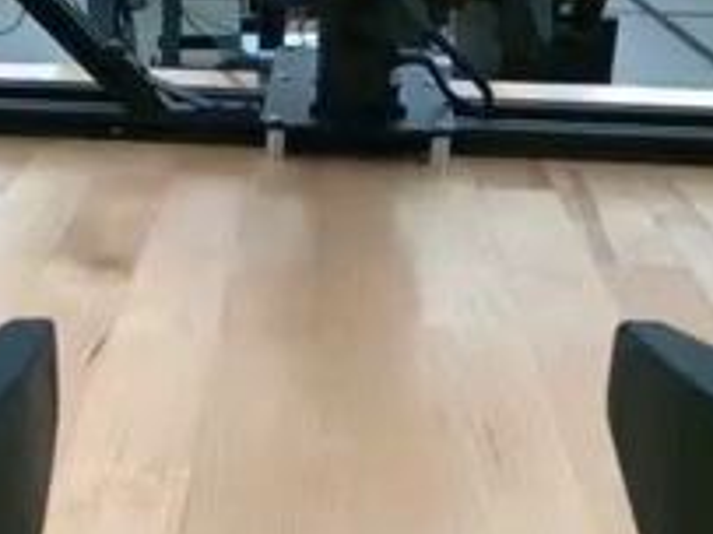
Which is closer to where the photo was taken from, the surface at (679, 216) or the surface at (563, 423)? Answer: surface at (563, 423)
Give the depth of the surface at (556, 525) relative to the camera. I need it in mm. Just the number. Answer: 397
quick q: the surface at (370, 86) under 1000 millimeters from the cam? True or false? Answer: True
